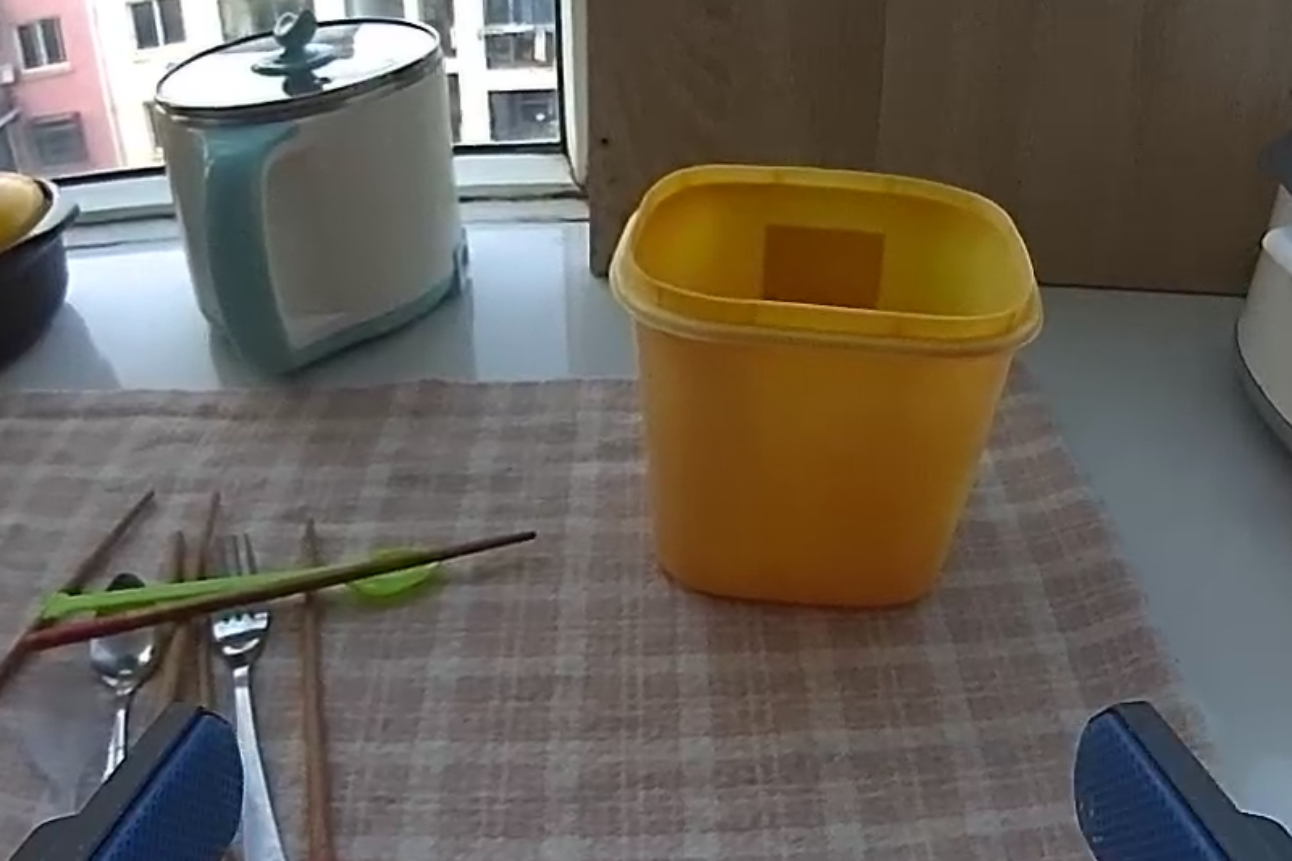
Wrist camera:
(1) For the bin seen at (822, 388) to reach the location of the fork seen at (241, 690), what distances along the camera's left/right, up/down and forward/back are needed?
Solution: Left 21.0 centimetres, down 11.2 centimetres, forward 2.9 centimetres
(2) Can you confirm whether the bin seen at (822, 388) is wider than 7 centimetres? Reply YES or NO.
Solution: YES
